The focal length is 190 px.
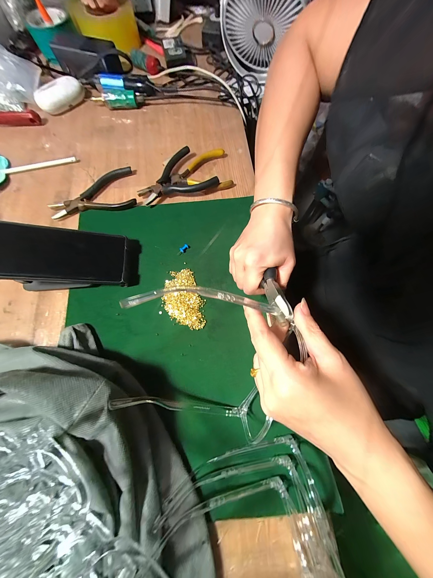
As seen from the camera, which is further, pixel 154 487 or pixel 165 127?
pixel 165 127

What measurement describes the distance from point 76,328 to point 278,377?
25.8cm

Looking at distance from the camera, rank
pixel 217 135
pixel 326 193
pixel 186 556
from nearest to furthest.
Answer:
pixel 186 556 < pixel 217 135 < pixel 326 193

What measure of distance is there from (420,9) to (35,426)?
16.99 inches

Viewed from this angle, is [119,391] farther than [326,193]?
No

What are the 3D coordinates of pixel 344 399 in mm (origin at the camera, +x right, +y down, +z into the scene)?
(82, 71, 125)

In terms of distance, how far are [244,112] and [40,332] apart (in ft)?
1.802

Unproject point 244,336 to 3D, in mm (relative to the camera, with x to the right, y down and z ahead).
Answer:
(38, 66, 266)

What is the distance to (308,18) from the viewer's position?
0.186 meters

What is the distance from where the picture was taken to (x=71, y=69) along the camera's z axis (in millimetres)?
415

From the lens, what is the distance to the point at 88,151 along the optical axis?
0.363m

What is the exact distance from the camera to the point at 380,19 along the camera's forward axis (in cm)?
15.0

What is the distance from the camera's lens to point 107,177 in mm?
334

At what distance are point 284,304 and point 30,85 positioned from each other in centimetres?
61.8

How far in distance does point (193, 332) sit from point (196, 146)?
0.342 metres

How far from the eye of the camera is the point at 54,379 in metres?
0.172

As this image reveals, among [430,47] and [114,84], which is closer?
[430,47]

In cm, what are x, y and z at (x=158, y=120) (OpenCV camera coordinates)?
(-11.6, -33.7, 38.8)

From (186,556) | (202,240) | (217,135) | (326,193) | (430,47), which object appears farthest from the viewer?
(326,193)

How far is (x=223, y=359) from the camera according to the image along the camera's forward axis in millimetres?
259

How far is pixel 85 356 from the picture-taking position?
230 millimetres

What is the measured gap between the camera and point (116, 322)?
275 millimetres

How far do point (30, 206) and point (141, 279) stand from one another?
0.246 metres
